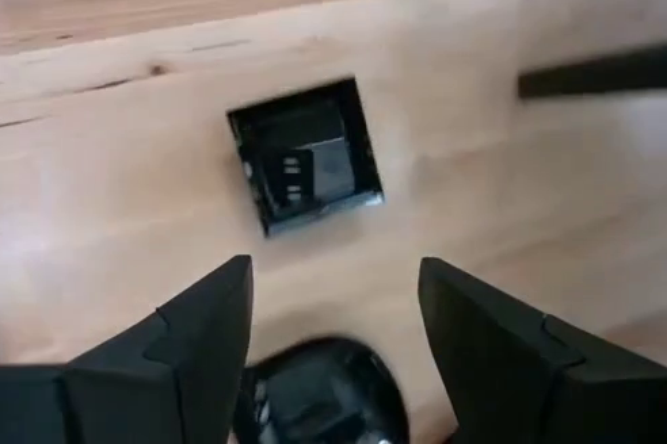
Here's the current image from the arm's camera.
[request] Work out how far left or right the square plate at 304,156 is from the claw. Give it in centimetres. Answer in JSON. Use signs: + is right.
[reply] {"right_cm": -1.0}
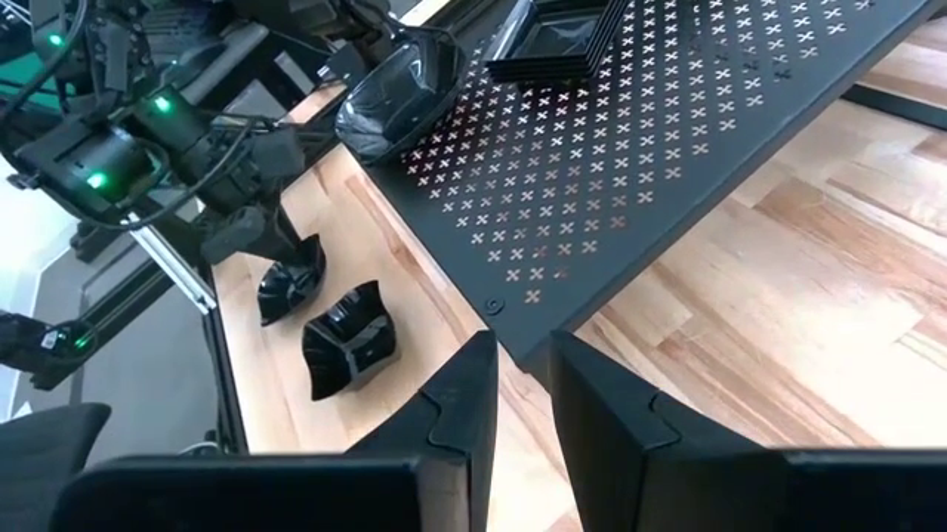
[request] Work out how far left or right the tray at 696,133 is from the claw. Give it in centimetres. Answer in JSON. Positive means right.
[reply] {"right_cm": 8.3}
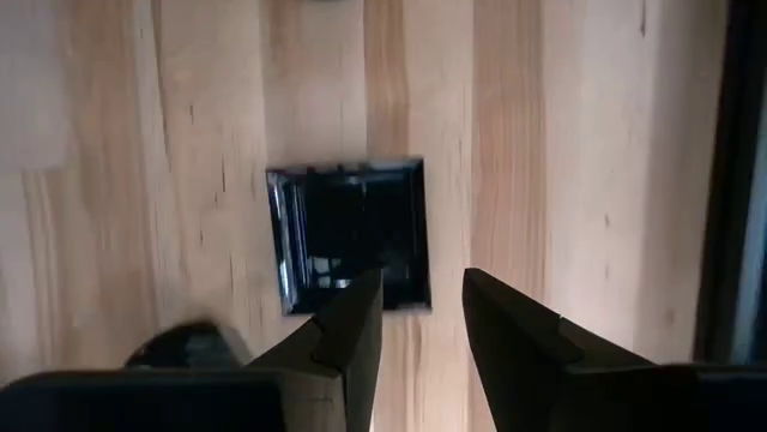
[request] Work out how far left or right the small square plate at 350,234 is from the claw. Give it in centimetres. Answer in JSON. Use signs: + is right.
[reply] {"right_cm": -2.9}
